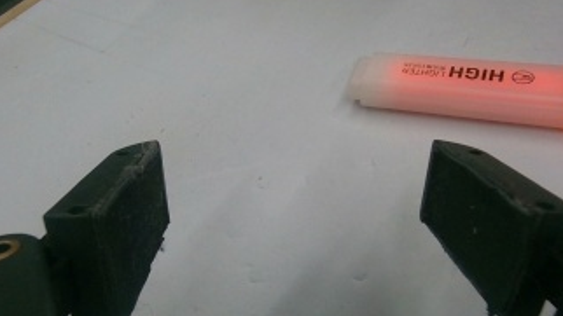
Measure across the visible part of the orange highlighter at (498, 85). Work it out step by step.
True span ~ 2.3 cm
Opposite edges: (497, 122), (499, 62)
Apparent span = sqrt((499 - 497)**2 + (122 - 62)**2) = 60 px
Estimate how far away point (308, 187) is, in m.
0.150
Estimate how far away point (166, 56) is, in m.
0.234
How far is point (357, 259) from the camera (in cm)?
12.8
